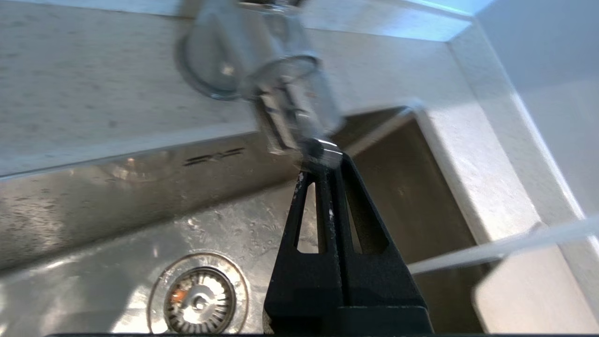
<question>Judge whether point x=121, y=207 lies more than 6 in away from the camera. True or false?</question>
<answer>True</answer>
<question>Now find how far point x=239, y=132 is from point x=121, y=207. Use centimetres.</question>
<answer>14.2 cm</answer>
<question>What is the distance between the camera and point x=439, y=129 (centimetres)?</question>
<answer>41.9 cm</answer>
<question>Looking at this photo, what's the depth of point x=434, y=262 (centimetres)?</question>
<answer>42.4 cm</answer>
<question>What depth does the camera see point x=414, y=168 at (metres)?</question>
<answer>0.434 m</answer>
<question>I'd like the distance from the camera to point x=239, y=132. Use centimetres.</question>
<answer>26.8 cm</answer>
